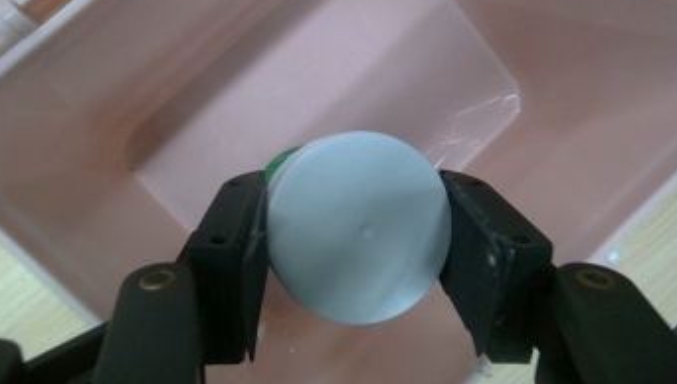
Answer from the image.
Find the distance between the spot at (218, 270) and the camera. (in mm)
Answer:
Approx. 71 millimeters.
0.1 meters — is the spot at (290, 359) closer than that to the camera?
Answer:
No.
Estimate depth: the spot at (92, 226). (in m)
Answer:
Approx. 0.146 meters.
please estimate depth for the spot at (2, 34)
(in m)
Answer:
Approx. 0.097 meters.
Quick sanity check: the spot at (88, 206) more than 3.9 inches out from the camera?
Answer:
Yes.
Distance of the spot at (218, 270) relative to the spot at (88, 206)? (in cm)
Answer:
Approx. 11.3 centimeters.
